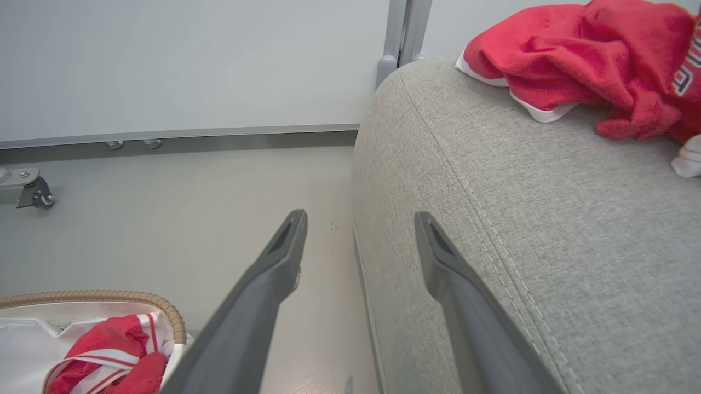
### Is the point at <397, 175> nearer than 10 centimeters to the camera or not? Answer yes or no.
No.

